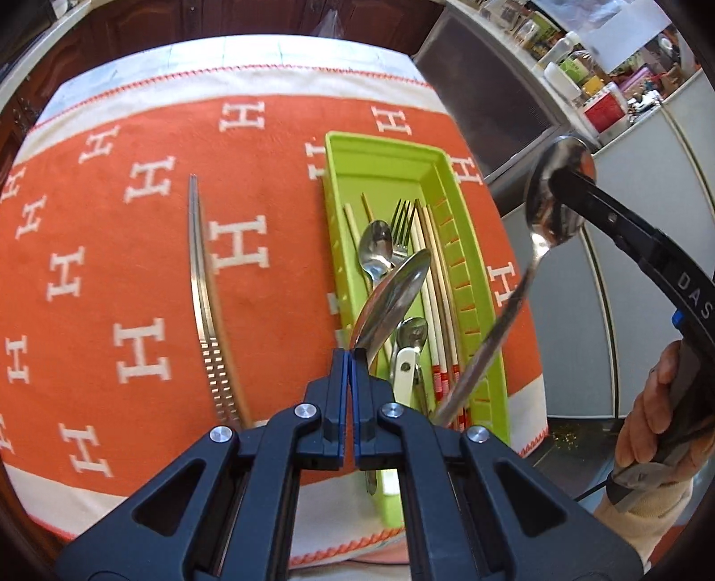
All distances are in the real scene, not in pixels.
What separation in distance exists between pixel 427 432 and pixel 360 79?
40.2 cm

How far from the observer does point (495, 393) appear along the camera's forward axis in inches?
7.35

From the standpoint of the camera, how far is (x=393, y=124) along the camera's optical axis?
29.3 centimetres

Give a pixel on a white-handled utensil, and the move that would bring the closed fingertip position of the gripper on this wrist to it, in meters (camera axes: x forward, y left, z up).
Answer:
[409,375], offset (0.042, -0.040, -0.028)

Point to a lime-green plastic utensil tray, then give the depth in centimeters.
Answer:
[473, 250], 21.3 centimeters

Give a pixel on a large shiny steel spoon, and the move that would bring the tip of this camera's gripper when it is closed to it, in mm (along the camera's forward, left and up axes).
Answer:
(393,299), offset (-6, -20, 26)

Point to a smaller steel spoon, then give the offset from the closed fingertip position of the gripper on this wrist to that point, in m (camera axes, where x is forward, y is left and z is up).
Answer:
[378, 248], offset (0.079, -0.022, 0.060)

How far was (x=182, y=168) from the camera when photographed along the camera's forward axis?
202mm

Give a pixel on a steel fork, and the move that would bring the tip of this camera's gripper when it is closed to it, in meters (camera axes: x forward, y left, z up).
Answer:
[402,223], offset (0.114, -0.048, 0.088)

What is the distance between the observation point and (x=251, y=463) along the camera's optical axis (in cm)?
6.2

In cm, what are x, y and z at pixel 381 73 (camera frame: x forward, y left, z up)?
(32.8, -4.9, 31.4)

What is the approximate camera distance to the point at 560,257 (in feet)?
1.589

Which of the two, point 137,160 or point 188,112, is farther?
point 188,112

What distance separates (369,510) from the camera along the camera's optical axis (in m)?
0.167

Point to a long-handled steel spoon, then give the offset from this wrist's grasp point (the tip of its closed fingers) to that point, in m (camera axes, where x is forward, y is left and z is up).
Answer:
(557, 196), offset (-0.020, -0.111, 0.080)

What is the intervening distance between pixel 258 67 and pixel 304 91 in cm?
8.2

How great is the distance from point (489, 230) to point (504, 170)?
1.402 feet

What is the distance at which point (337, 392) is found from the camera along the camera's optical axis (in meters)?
0.088

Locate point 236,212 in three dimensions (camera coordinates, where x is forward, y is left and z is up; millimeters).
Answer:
(207, 93, 56)

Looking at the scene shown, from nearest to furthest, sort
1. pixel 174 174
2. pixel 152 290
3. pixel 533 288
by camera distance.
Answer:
pixel 152 290
pixel 174 174
pixel 533 288

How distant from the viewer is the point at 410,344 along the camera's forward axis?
200 mm

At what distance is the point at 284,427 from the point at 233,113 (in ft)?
0.959

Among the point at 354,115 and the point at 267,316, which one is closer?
the point at 267,316
